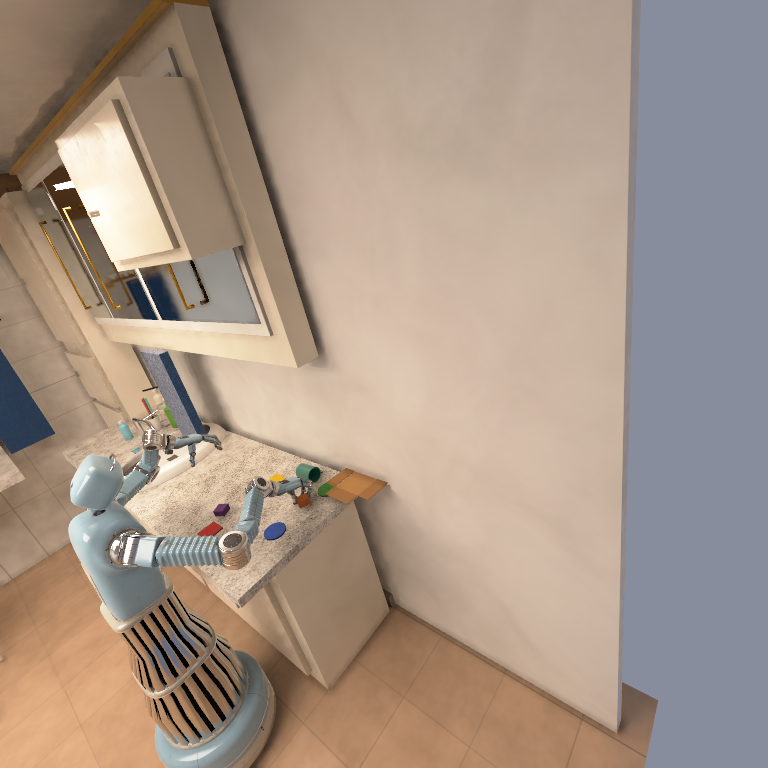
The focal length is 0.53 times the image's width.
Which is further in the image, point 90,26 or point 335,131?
point 90,26

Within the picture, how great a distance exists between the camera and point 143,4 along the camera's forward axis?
127.9 centimetres

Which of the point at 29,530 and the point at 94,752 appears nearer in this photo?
the point at 94,752

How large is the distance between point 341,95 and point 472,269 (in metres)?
0.565

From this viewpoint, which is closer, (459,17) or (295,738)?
(459,17)

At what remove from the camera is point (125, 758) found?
1916mm

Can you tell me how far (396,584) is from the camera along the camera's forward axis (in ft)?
7.205

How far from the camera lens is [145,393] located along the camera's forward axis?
3.128m

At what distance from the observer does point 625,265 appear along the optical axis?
86.1cm

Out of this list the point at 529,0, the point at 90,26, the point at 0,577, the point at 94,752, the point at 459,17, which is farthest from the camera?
the point at 0,577

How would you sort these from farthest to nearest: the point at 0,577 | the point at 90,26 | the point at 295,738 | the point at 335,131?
the point at 0,577 > the point at 295,738 > the point at 90,26 > the point at 335,131

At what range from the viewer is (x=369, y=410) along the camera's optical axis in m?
1.640

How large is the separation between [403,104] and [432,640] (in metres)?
2.235

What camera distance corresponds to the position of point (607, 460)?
109.3 cm

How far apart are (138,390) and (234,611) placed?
1.704 m

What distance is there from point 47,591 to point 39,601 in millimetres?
81

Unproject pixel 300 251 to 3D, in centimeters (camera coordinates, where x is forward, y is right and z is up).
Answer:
(146.2, -29.2, 46.3)

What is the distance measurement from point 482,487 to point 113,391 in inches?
110.09

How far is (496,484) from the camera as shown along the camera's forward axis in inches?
54.71

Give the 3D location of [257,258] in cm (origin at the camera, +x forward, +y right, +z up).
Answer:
(140.1, -42.3, 42.0)

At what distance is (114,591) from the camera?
54.60 inches

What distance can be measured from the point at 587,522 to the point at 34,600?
3.717 meters

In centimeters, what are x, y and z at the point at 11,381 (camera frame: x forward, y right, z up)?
(293.3, -260.9, 1.8)
